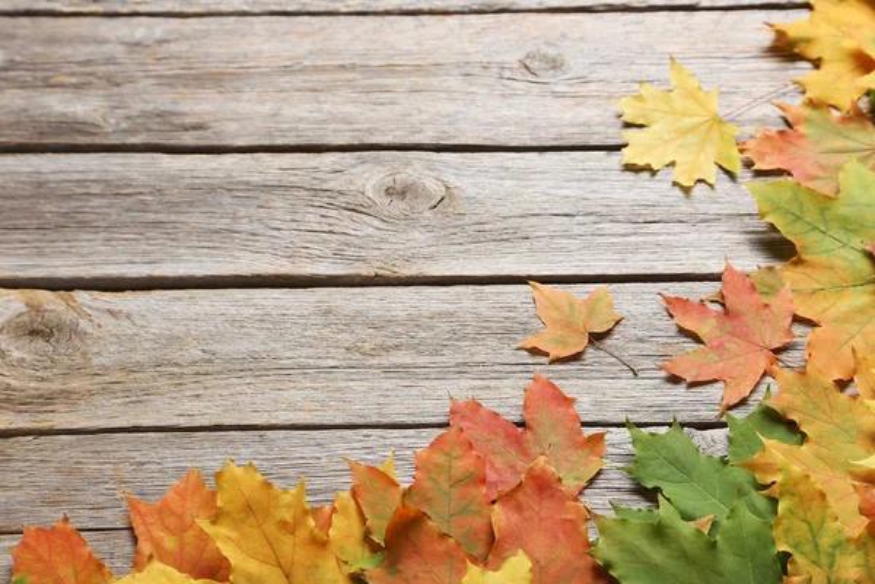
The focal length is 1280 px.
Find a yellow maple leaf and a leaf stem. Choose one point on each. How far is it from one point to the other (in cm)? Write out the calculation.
Yellow maple leaf: at (680, 130), depth ~ 97.7 cm
Leaf stem: at (757, 101), depth ~ 100.1 cm
Difference in the image plane ~ 7.0 cm
Depth difference = 100.1 - 97.7 = 2.4 cm
Total distance = sqrt(difference in the image plane**2 + depth difference**2) = sqrt(7.0**2 + 2.4**2) = 7.4 cm
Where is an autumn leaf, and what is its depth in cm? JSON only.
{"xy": [531, 441], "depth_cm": 85.2}
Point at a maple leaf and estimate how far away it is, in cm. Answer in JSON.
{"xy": [732, 336], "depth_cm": 88.4}
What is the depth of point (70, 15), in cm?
105.2
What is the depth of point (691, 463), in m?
0.83
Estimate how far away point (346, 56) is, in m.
1.03
